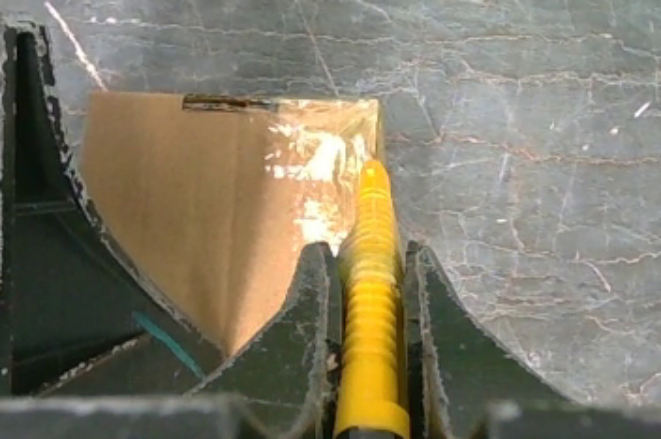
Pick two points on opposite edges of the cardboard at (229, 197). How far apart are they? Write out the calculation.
True span ≈ 7.5 cm
Edge pixels: (225, 349), (232, 98)
Span in pixels = √((232 − 225)² + (349 − 98)²) = 251 px
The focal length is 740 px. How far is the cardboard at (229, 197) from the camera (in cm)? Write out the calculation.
Distance from the camera = focal length × true span / span in pixels = 740 × 7.5 / 251 = 22.1 cm
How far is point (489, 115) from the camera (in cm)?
27.3
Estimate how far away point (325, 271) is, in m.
0.132
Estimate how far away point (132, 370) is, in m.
0.178
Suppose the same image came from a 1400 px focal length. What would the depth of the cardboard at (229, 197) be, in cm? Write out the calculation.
Distance from the camera = focal length × true span / span in pixels = 1400 × 7.5 / 251 = 41.8 cm
